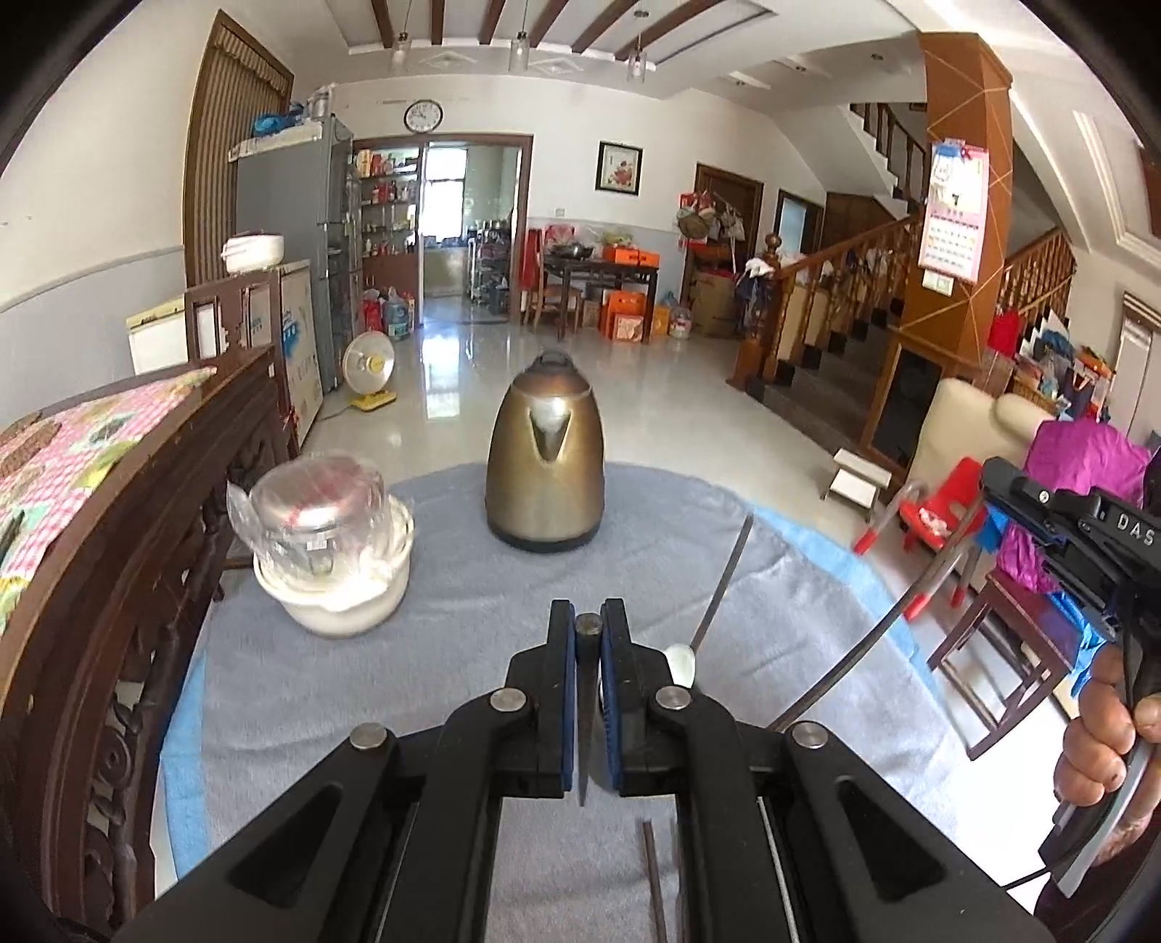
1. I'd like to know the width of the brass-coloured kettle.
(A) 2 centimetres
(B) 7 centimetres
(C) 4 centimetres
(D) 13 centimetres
D
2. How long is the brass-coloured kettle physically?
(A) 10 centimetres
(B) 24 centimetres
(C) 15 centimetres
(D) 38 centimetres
B
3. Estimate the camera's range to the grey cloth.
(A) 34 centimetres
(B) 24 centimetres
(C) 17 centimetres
A
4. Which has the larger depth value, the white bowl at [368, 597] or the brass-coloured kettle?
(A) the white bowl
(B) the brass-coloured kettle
B
